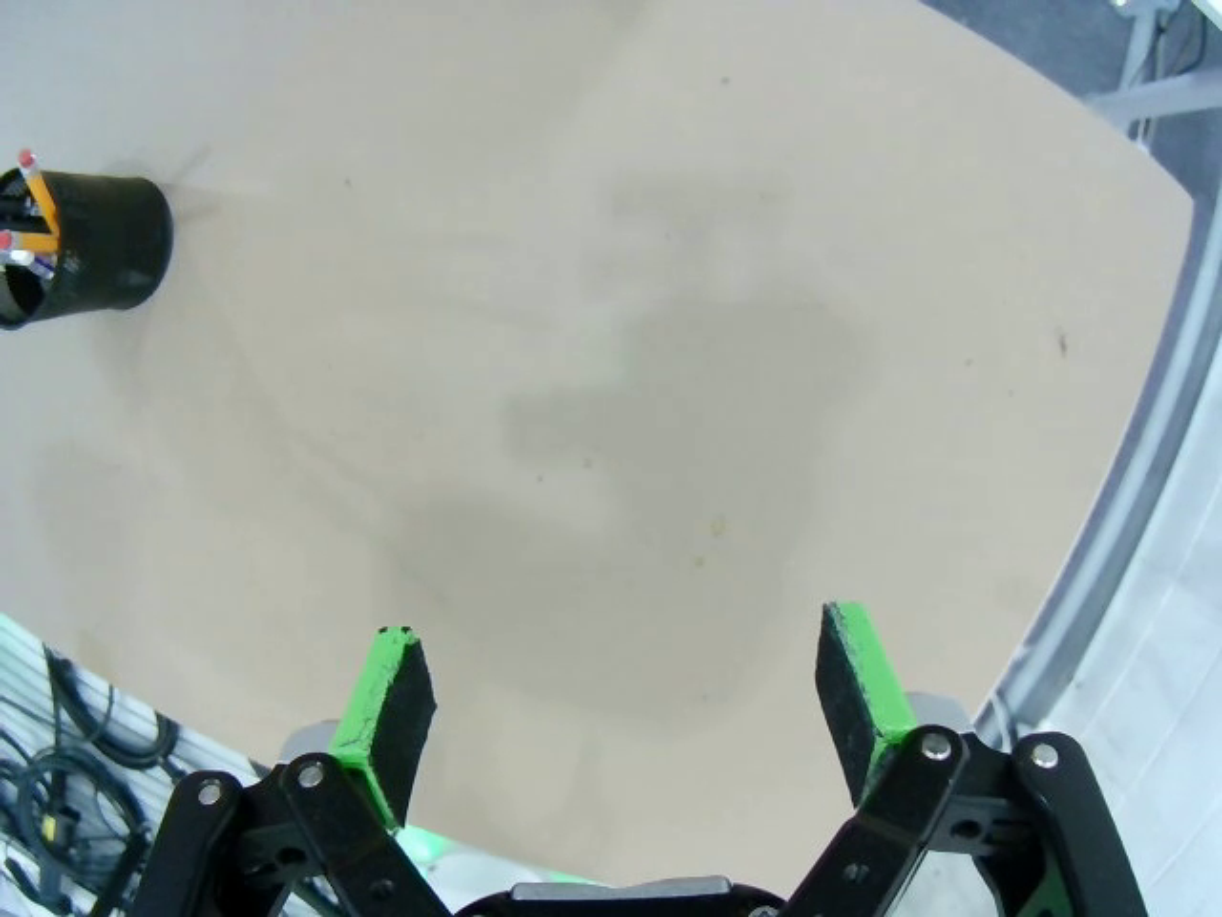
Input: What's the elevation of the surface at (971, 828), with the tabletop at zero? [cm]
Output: Approximately 27.5 centimeters
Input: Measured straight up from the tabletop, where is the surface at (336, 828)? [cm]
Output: Approximately 28.0 centimeters
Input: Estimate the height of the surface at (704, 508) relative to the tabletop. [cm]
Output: Approximately 0.0 centimeters
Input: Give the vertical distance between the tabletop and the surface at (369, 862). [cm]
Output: Approximately 28.5 centimeters
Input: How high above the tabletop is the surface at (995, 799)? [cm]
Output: Approximately 27.7 centimeters
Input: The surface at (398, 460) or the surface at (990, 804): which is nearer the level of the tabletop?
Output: The surface at (398, 460)
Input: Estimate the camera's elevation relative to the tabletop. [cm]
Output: Approximately 34.4 centimeters
